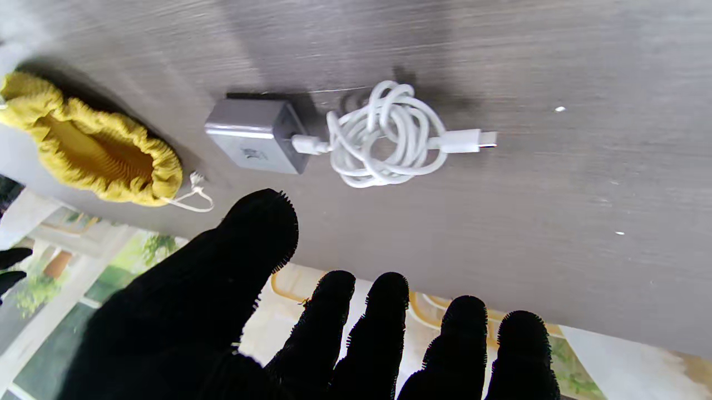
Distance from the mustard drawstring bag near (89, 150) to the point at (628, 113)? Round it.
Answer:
Looks like 40 centimetres.
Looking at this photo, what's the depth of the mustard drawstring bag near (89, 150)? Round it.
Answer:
29 centimetres, roughly.
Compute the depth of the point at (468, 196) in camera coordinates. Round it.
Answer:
Roughly 22 centimetres.
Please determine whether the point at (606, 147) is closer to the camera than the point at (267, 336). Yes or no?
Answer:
yes
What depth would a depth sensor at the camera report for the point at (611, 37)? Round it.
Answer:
11 centimetres.
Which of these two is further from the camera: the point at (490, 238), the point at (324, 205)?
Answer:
The point at (324, 205) is deeper.
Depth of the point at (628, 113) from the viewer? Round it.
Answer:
I'd say 13 centimetres.
